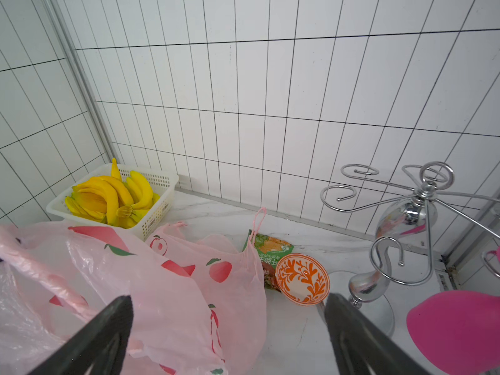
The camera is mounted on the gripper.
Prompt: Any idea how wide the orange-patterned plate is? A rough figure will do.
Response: ~108 millimeters

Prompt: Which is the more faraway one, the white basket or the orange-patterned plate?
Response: The white basket

